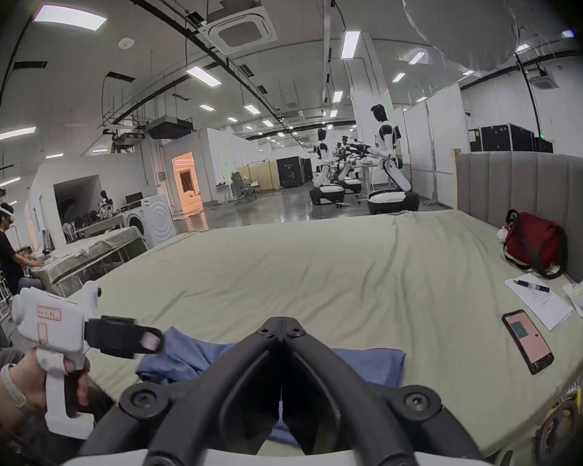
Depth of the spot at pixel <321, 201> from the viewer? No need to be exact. approx. 398cm
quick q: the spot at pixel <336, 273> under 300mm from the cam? nope
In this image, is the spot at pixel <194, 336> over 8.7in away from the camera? yep
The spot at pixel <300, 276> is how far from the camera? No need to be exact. approx. 57cm
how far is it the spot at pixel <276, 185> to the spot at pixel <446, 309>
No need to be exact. approx. 801cm
